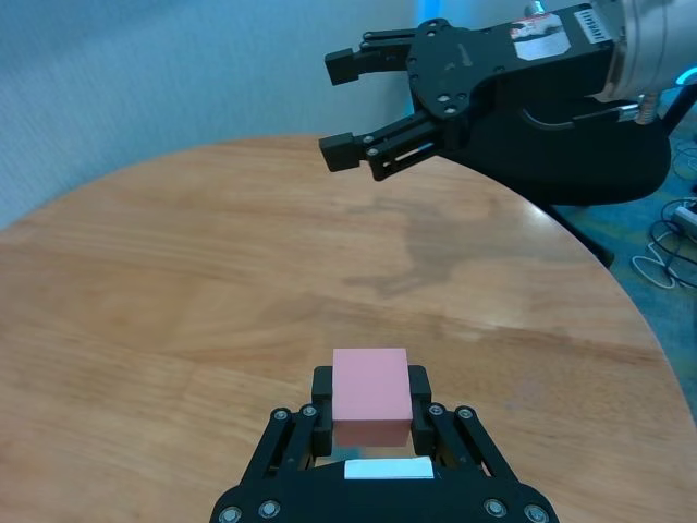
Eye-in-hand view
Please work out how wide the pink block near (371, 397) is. I'd put it at 2.9 cm.
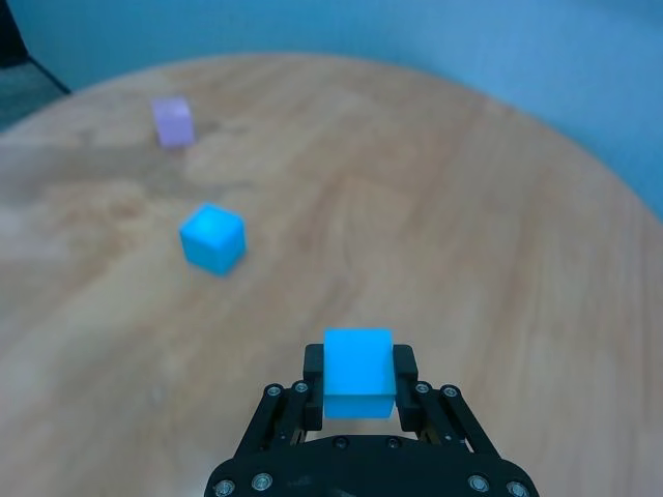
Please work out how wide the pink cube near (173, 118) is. I'd put it at 3.1 cm.
